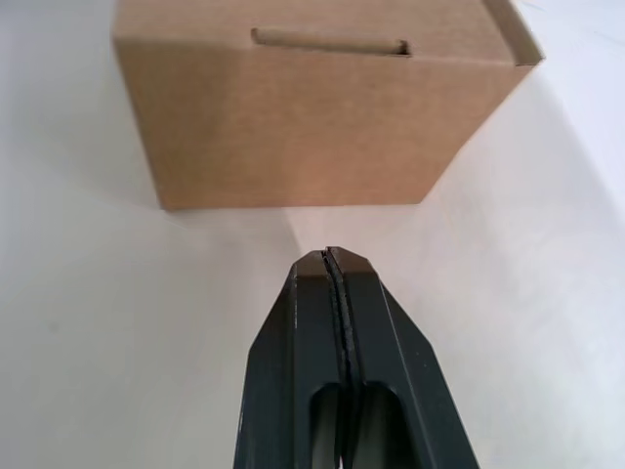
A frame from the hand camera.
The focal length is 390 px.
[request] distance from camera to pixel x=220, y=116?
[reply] Roughly 0.092 m.
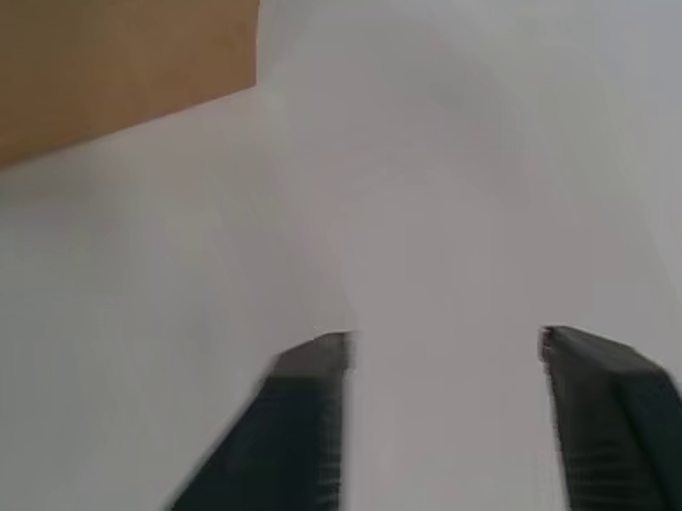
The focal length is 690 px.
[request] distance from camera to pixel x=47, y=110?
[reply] Roughly 0.190 m.
